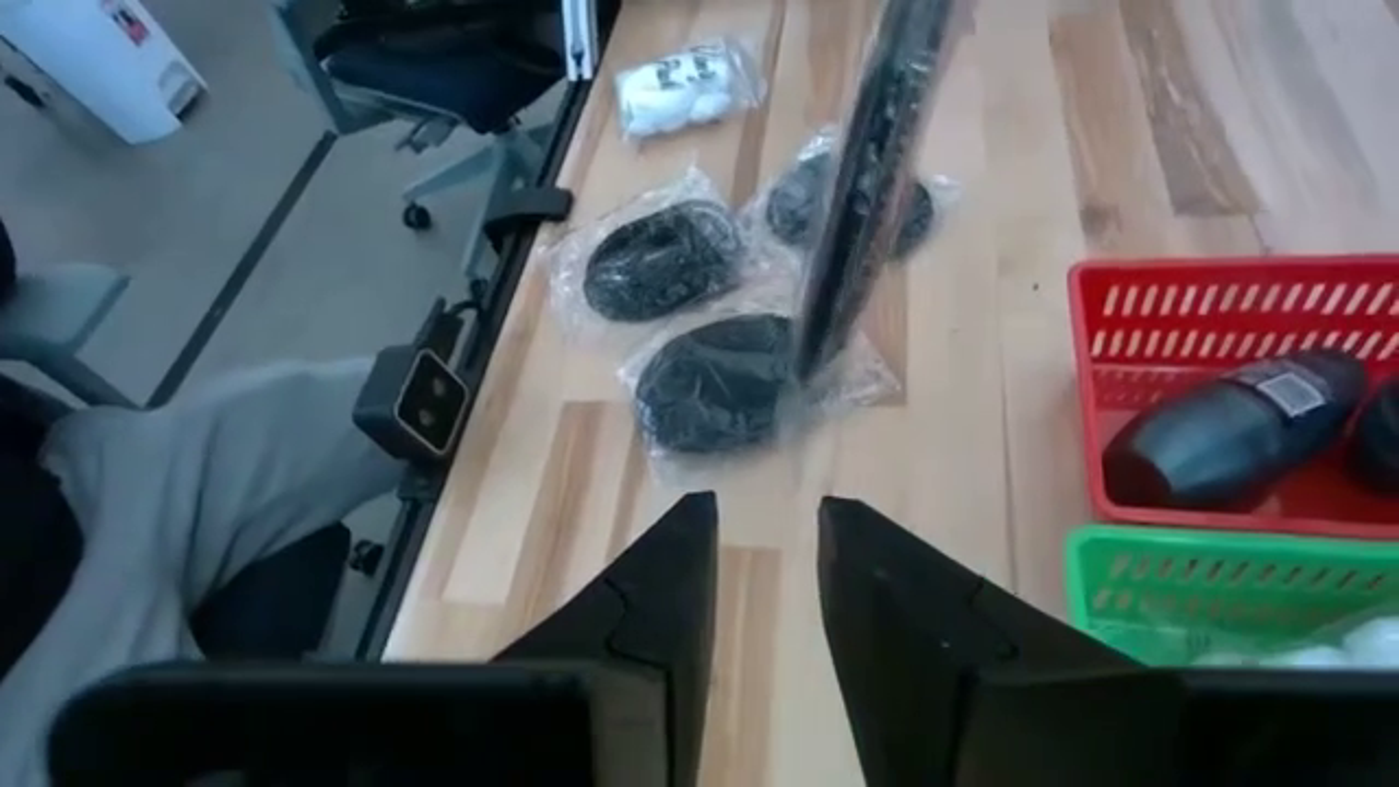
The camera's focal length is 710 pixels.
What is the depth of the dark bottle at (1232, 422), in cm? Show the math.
Physical size ≈ 4.4 cm
Edge pixels: (1215, 381), (1262, 494)
Size in the image = √((1262 − 1215)² + (494 − 381)²) = 122 px
Distance = focal length × physical size / size in the image = 710 × 4.4 / 122 = 25.6 cm
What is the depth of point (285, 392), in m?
0.774
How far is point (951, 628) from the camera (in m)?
0.064
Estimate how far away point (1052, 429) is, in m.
0.313
